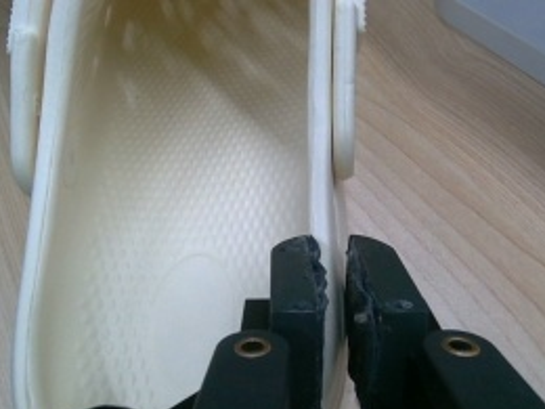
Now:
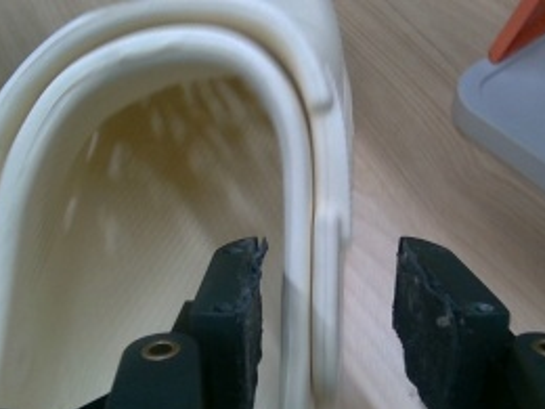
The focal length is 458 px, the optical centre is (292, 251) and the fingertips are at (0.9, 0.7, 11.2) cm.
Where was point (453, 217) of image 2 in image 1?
[437, 89]
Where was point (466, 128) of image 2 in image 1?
[448, 18]
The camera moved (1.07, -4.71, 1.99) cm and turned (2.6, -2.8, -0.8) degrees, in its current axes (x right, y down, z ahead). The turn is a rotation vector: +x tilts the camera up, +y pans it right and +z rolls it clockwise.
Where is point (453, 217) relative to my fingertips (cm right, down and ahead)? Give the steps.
In image 1: (437, 89)
Lens distortion: small
With the camera's turn undone = (437, 89) rotated by (-2.6, 2.8, 0.8) degrees = (462, 112)
Parallax in y = 112 - 217 = -105 px
Pixels from centre = 112 - 251 = -139 px
Depth = (focal length * move down - pixels from centre * move ahead) / parallax = (458 * (-4.71) - (-139) * 1.99) / (-105) = (-2157.18 - (-276.61)) / (-105) = -1880.57 / (-105) = 17.9 cm
Right of the camera = (x - centre x) * depth / focal length = (453 - 292) * 17.9 / 458 = 6.3 cm
Down from the camera = (y - centre y) * depth / focal length = (217 - 251) * 17.9 / 458 = -1.3 cm
From the fingertips = (right, down, depth) - fingertips = (6.3, -1.3, 17.9) - (0.9, 0.7, 11.2) = (5.4, -2.0, 6.7) cm
Would the fingertips close on that exact spot? no
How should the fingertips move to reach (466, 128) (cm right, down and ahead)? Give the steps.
In image 1: (448, 18)
Lens distortion: small
With the camera's turn undone = (448, 18) rotated by (-2.6, 2.8, 0.8) degrees = (473, 42)
Parallax in y = 42 - 128 = -86 px
Pixels from centre = 42 - 251 = -209 px
Depth = (focal length * move down - pixels from centre * move ahead) / parallax = (458 * (-4.71) - (-209) * 1.99) / (-86) = (-2157.18 - (-415.91)) / (-86) = -1741.27 / (-86) = 20.2 cm
Right of the camera = (x - centre x) * depth / focal length = (466 - 292) * 20.2 / 458 = 7.7 cm
Down from the camera = (y - centre y) * depth / focal length = (128 - 251) * 20.2 / 458 = -5.4 cm
From the fingertips = (right, down, depth) - fingertips = (7.7, -5.4, 20.2) - (0.9, 0.7, 11.2) = (6.8, -6.1, 9.0) cm
Would the fingertips close on that exact spot? no
